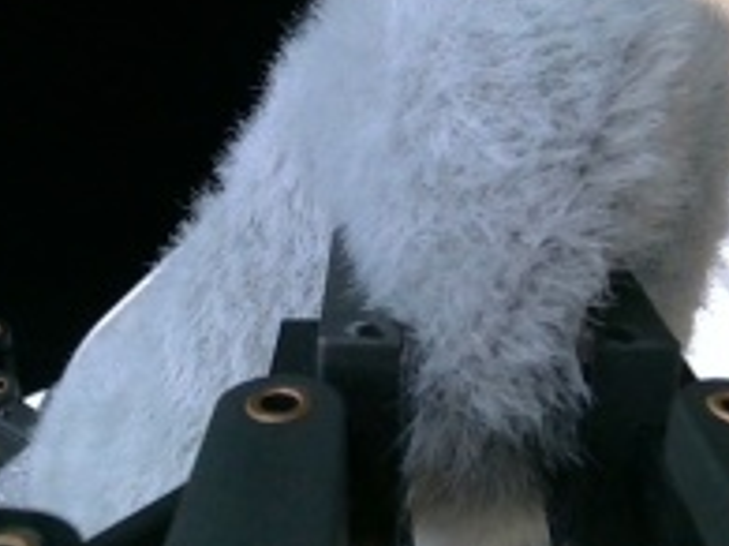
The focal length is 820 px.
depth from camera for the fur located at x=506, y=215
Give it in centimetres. 8.1
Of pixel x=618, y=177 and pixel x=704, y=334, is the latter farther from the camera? yep
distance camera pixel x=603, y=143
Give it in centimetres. 8.0
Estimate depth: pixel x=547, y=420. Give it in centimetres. 7.8
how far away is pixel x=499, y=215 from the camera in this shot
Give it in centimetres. 8.1
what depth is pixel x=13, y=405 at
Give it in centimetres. 23.3
